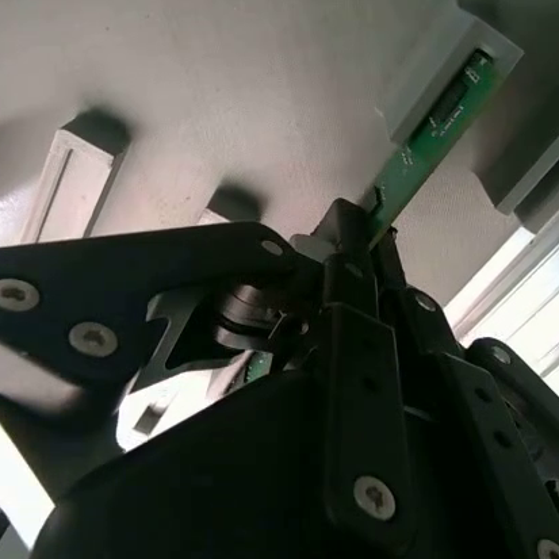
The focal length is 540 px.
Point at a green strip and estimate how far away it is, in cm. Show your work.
Position in the image: (470, 90)
Edge pixels: (370, 216), (492, 63)
Apparent size = √((492 - 370)² + (216 - 63)²) = 196 px
Real size ≈ 5.1 cm
Distance from the camera = focal length · real size / apparent size = 540 · 5.1 / 196 = 14.1 cm
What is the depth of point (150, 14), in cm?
14.6
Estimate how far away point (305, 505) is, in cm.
6.7
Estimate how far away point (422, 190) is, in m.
0.170
